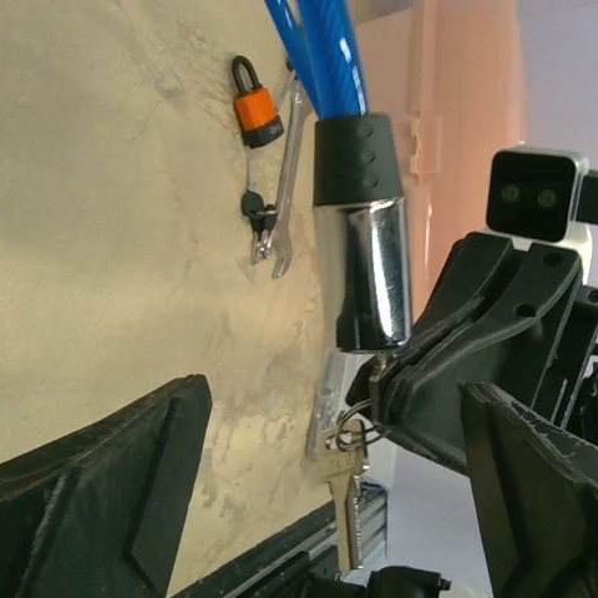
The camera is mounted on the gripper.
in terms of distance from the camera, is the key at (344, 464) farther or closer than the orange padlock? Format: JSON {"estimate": "closer"}
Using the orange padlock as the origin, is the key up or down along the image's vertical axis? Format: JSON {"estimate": "down"}
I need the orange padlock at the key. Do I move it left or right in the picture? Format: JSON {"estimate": "right"}
